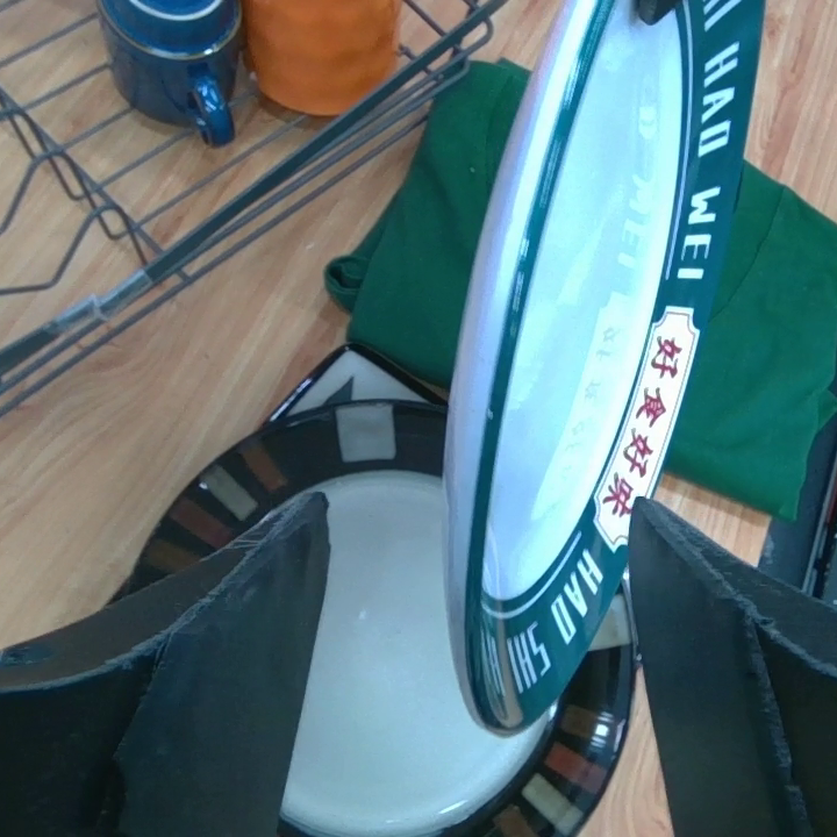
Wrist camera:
<question>If the orange mug at (x=321, y=44) and the dark blue mug at (x=173, y=52) were packed in a box in reverse order from how the photo shows them, which side would the dark blue mug at (x=173, y=52) be on, left or right?</question>
<answer>right</answer>
<question>To get the dark blue mug at (x=173, y=52) out of the picture by the shortest sideways route, do I slide it right or left?</question>
<answer>left</answer>
